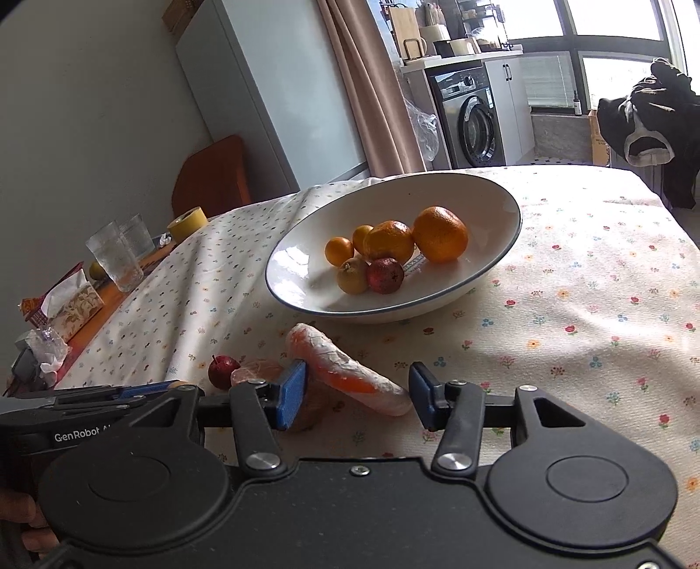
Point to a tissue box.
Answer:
(75, 306)

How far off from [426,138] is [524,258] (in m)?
1.33

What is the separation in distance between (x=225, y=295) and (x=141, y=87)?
1314mm

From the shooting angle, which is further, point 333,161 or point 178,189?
point 178,189

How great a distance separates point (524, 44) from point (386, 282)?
2.75 m

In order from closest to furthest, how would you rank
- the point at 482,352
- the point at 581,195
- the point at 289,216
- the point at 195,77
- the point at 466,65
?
the point at 482,352 < the point at 581,195 < the point at 289,216 < the point at 195,77 < the point at 466,65

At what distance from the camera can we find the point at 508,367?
0.516ft

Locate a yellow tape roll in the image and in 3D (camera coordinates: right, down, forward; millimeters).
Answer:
[187, 222], at (-325, -125, 545)

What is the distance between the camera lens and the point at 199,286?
0.35 metres

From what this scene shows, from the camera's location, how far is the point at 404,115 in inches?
45.38

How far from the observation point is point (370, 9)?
2.954 feet

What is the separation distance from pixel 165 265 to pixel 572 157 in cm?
269.5

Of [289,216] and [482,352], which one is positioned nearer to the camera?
[482,352]

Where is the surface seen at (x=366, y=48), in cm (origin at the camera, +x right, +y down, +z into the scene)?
(2.7, -89.3, 97.4)

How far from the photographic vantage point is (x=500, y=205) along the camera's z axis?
0.23 m

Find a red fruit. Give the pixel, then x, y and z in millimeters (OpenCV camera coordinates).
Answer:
[385, 275], at (18, -9, 223)

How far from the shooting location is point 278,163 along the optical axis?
3.298 ft

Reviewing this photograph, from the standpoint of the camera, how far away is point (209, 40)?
807 millimetres

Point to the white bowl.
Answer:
(306,298)

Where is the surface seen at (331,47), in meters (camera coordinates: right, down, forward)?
(-0.103, -0.885, 0.951)

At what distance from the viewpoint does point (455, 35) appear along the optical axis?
1.96m
